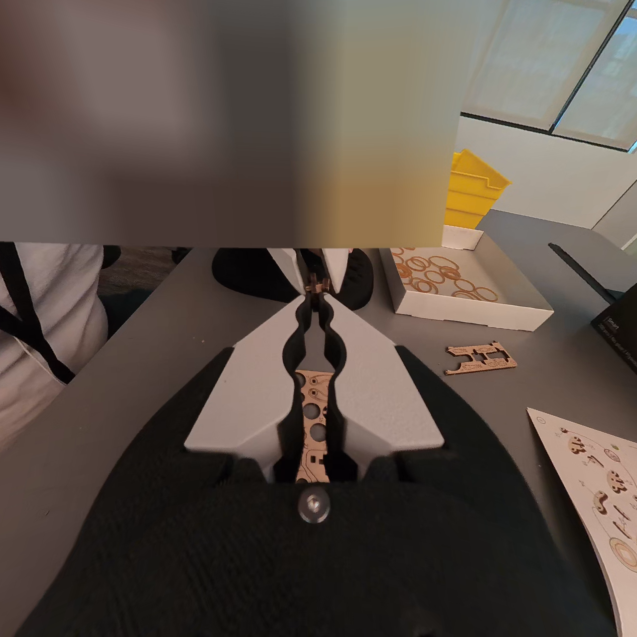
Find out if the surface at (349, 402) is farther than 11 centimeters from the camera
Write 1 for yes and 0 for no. 0
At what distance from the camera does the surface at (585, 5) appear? around 183.2 centimeters
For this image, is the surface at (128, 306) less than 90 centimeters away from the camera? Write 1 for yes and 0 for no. 1
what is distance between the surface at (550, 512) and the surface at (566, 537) around 1.3 centimeters
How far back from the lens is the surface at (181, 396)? around 7.7 centimeters
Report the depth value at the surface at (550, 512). around 17.6 centimeters
